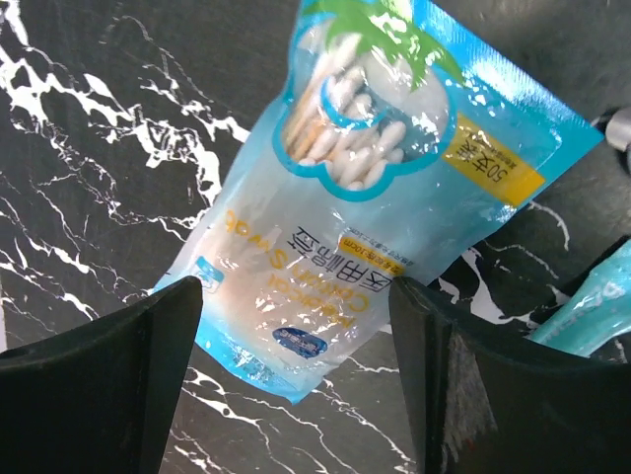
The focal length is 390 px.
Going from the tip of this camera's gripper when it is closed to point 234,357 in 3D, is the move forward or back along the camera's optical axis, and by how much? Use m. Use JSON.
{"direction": "forward", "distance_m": 0.031}

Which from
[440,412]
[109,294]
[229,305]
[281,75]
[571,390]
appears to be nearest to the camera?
[571,390]

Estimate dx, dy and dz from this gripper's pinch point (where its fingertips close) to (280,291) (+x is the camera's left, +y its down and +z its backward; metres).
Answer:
(0.006, 0.004, -0.005)

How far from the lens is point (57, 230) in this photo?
0.232m

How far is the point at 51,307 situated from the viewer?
26.8cm

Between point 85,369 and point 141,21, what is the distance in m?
0.143

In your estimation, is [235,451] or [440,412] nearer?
[440,412]

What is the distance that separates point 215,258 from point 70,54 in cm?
11.9

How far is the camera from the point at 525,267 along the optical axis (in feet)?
0.431

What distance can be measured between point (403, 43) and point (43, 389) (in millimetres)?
114

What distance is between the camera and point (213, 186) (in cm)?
17.2

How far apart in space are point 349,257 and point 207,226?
60mm

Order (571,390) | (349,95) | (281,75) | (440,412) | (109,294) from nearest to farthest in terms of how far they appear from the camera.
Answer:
(571,390), (440,412), (349,95), (281,75), (109,294)

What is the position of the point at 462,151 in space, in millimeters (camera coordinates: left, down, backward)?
(-43, -26, -113)

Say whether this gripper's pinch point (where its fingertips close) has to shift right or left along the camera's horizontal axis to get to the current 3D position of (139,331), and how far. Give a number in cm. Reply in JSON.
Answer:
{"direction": "left", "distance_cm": 3.5}

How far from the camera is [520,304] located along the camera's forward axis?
0.137 m

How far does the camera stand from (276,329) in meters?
0.165

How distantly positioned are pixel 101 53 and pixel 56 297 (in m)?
0.172

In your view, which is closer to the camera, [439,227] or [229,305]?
[439,227]

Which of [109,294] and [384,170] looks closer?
[384,170]

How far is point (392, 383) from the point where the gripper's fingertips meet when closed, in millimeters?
67

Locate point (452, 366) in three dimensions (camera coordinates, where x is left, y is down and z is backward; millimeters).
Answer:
(-30, 28, -85)

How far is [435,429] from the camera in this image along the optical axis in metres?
0.096

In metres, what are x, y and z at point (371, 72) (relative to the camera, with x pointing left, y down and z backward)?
(-0.016, -0.049, -0.113)

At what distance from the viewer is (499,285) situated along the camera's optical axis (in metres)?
0.137

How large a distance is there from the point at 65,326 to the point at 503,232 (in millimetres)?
284

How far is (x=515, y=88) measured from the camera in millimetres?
103
